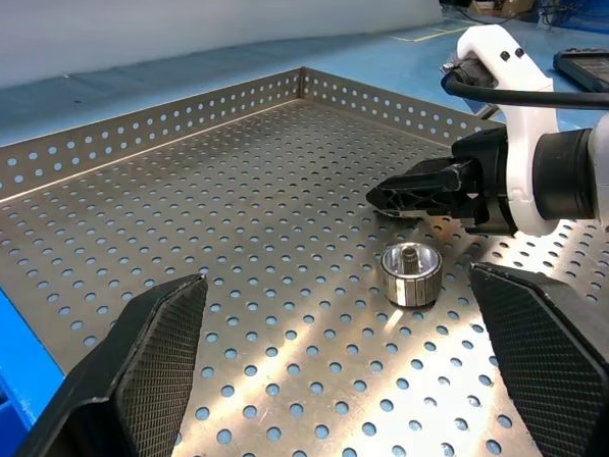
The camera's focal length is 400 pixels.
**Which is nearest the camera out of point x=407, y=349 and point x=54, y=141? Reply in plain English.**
Point x=407, y=349 is closest.

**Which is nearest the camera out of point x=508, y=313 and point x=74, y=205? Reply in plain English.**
Point x=508, y=313 is closest.

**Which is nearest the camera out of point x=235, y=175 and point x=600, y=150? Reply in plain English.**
Point x=600, y=150 is closest.

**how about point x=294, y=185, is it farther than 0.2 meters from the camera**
Yes.

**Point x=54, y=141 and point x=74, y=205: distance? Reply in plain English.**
It comes to 0.069 meters.

